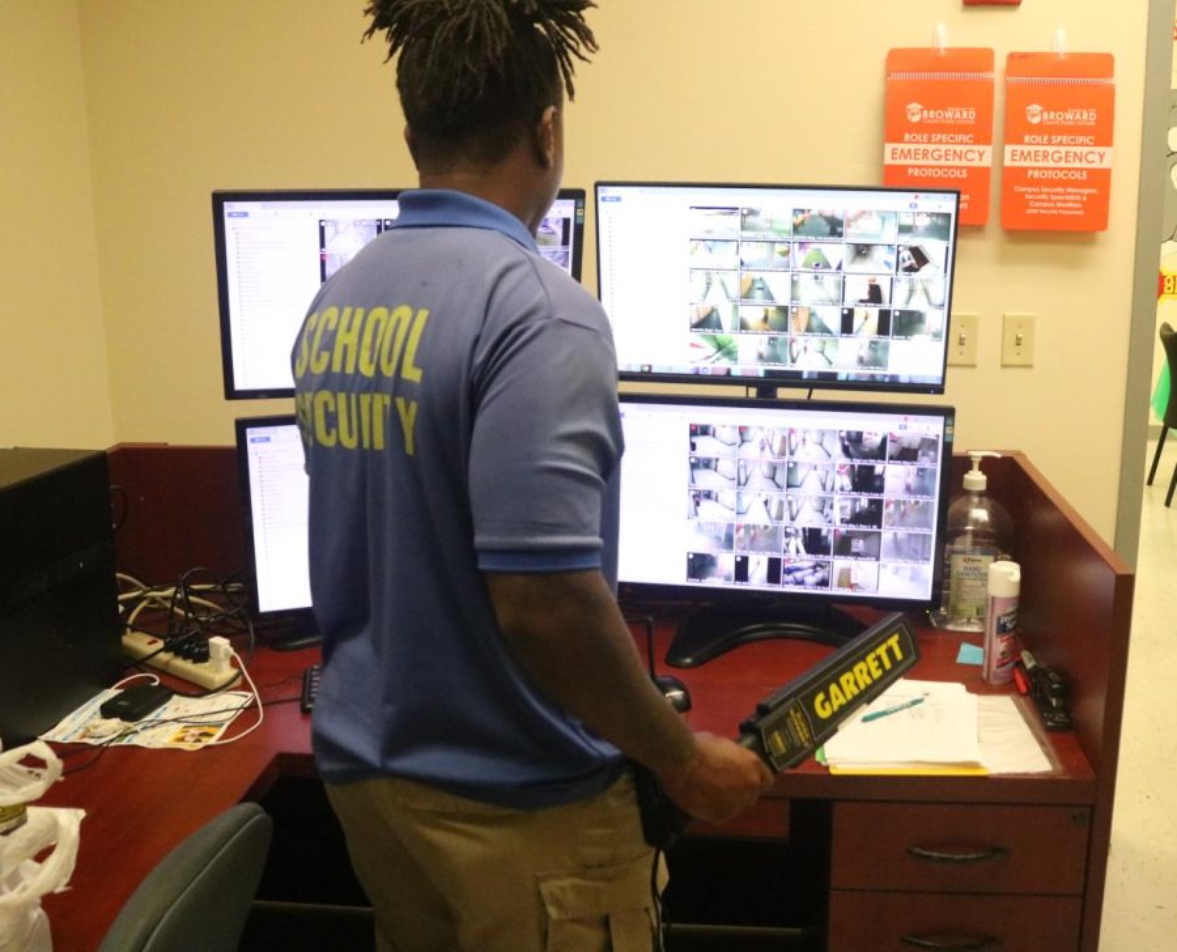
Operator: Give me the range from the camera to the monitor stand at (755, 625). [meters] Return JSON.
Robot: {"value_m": 2.912}
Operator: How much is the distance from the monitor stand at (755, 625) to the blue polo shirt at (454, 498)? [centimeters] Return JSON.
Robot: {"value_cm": 96.0}
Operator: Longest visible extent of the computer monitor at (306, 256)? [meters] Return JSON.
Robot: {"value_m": 0.579}
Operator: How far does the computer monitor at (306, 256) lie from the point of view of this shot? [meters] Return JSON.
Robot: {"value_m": 2.839}
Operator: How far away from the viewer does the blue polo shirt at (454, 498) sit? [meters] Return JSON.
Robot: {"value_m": 2.070}
